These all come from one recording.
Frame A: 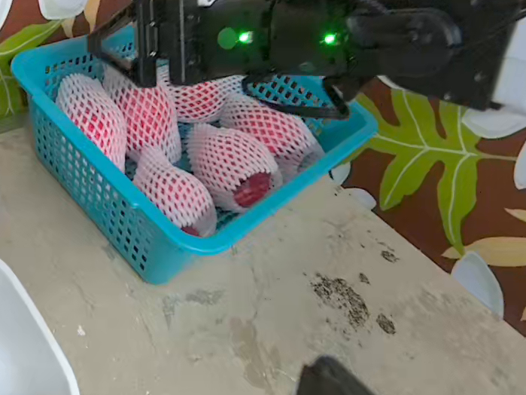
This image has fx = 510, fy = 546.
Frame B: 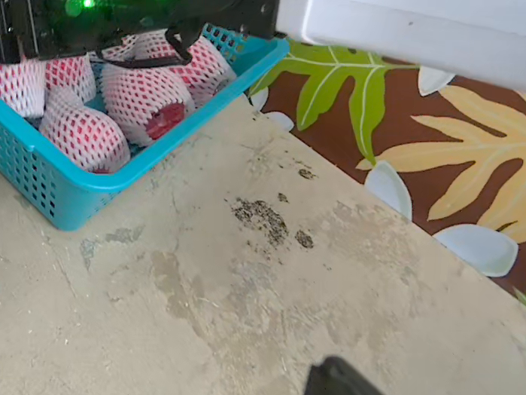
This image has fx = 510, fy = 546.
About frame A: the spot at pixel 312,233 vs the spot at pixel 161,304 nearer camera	The spot at pixel 161,304.
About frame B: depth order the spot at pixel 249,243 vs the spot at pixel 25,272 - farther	The spot at pixel 249,243.
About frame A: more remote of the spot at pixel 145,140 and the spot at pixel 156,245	The spot at pixel 145,140.
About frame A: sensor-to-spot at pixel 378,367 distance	22in.
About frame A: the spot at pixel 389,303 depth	24in.
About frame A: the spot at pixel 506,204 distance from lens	28in.
